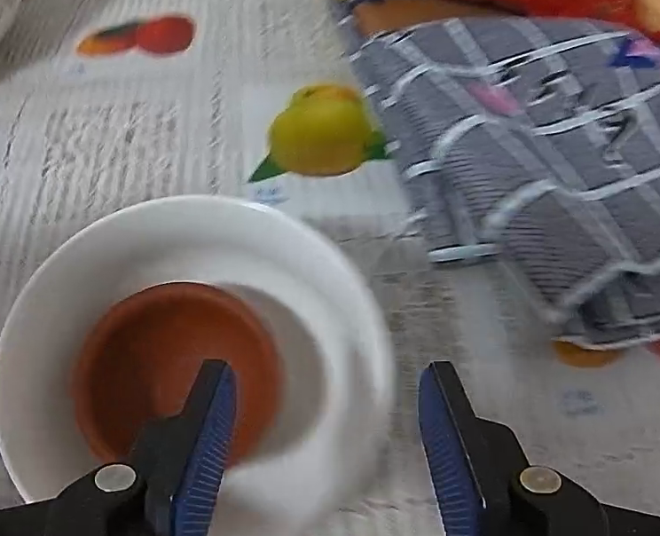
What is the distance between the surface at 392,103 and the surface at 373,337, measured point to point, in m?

0.138 m

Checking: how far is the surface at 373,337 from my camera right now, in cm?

15.4 cm

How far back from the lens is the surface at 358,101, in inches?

11.2 in

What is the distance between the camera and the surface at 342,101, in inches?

11.2 in

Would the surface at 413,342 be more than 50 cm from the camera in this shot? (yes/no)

No

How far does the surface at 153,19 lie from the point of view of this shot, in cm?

34.5 cm

